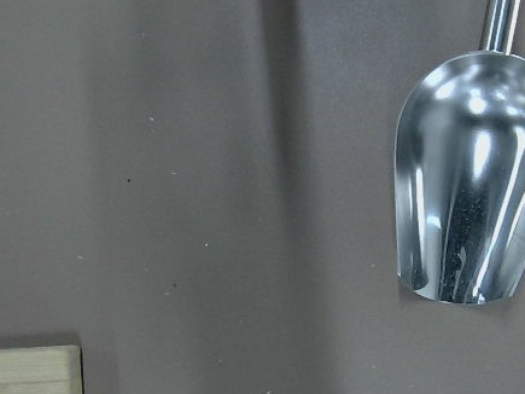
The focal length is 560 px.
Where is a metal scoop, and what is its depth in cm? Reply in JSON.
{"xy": [483, 135], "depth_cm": 32.3}
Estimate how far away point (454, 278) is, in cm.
33.6
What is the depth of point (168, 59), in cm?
37.3
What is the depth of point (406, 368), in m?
0.355
